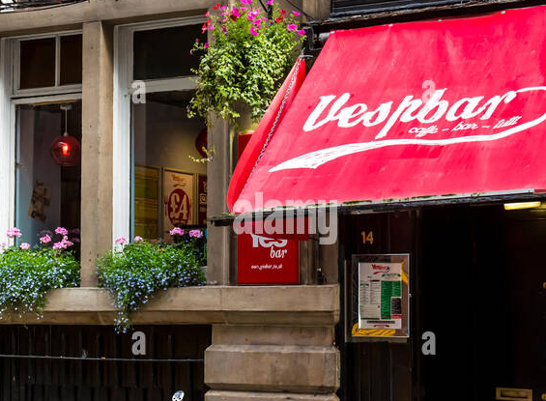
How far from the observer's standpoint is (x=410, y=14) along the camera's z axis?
32.6 ft

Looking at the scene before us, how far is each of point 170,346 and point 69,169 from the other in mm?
2272

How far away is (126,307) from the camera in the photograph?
11.0 metres

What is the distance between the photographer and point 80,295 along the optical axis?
37.1ft

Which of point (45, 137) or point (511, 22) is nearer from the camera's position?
point (511, 22)

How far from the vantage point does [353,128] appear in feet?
29.6

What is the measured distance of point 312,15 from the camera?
10585 millimetres

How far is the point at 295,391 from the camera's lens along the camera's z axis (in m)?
10.3

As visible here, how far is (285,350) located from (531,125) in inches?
127

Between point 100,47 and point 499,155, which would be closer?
point 499,155

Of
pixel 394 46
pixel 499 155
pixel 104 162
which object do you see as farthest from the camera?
pixel 104 162

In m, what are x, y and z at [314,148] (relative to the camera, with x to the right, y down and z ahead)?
(0.32, -0.39, 9.00)

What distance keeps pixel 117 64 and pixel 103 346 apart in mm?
2803

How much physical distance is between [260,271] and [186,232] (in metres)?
1.18

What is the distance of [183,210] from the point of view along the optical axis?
11560 millimetres

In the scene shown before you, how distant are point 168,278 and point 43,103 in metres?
2.67

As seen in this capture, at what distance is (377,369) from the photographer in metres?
10.2

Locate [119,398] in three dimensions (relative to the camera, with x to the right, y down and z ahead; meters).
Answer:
(-1.49, 1.92, 11.34)

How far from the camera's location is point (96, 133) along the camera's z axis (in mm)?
11570

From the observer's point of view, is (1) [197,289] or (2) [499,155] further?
(1) [197,289]

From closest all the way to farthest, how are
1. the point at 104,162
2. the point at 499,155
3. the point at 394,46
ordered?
1. the point at 499,155
2. the point at 394,46
3. the point at 104,162

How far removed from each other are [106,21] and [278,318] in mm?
3489

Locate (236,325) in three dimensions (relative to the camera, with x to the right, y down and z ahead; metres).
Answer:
(-0.33, 1.13, 10.60)
